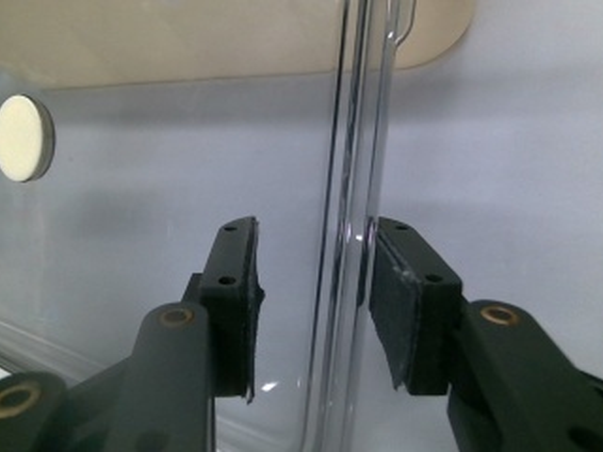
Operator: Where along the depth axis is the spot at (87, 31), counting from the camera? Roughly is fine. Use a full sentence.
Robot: In camera coordinates, the spot at (87, 31) has a depth of 0.19 meters.
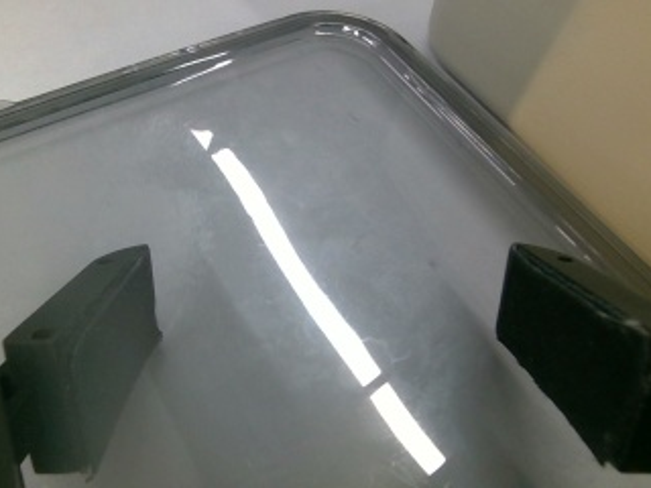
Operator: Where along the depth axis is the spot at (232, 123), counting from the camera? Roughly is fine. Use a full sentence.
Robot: In camera coordinates, the spot at (232, 123) has a depth of 0.14 meters.
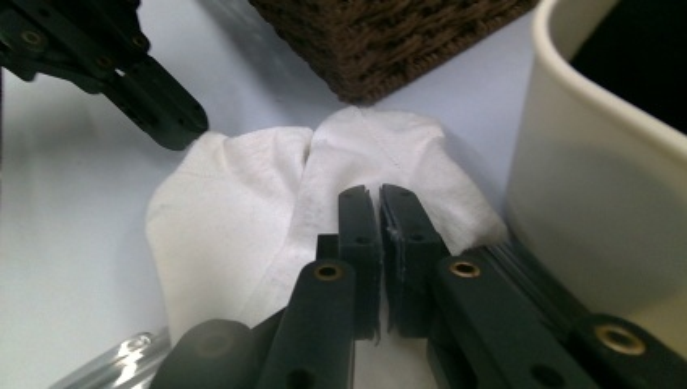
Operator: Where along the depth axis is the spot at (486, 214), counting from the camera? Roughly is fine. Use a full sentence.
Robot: In camera coordinates, the spot at (486, 214) has a depth of 0.11 meters.
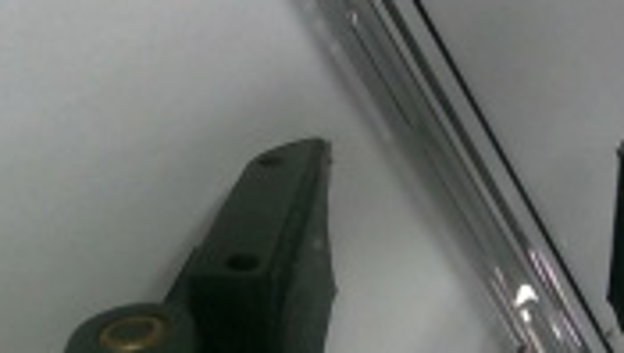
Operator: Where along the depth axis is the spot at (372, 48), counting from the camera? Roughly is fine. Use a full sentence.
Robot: In camera coordinates, the spot at (372, 48) has a depth of 0.11 meters.
